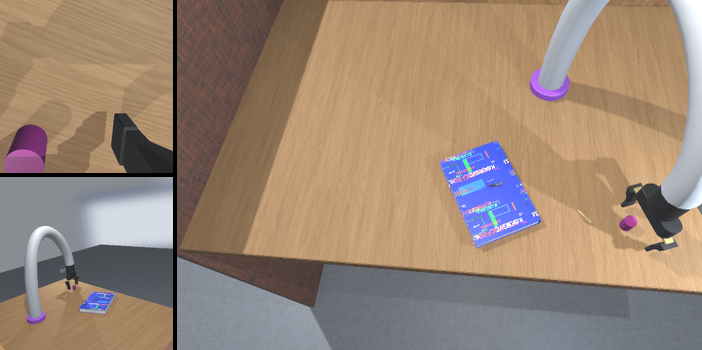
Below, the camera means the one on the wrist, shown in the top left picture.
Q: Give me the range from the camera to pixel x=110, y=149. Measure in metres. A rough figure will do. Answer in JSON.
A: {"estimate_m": 0.13}
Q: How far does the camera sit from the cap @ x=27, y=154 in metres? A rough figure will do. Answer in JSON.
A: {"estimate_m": 0.09}
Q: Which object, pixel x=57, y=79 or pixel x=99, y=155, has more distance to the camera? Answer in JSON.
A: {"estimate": "pixel x=99, y=155"}
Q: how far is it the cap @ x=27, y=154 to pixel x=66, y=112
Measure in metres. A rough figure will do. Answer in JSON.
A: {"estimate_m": 0.04}
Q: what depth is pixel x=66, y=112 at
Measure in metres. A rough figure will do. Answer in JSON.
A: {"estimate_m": 0.12}
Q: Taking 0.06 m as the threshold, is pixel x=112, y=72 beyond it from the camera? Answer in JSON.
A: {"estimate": true}
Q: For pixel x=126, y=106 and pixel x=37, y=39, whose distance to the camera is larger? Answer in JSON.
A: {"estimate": "pixel x=126, y=106"}
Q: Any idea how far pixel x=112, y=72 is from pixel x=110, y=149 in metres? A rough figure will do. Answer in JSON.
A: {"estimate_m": 0.06}
